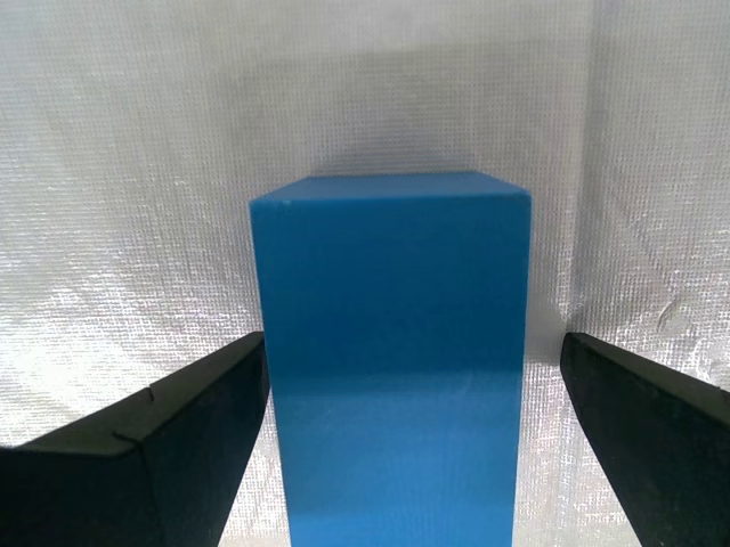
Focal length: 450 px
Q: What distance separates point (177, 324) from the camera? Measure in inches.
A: 4.4 in
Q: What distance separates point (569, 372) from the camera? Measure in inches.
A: 4.0 in
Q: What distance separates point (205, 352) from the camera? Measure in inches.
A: 4.4 in
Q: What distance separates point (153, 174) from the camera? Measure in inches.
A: 4.0 in
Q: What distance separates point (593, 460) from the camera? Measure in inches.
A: 4.6 in
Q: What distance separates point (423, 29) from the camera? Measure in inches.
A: 3.5 in
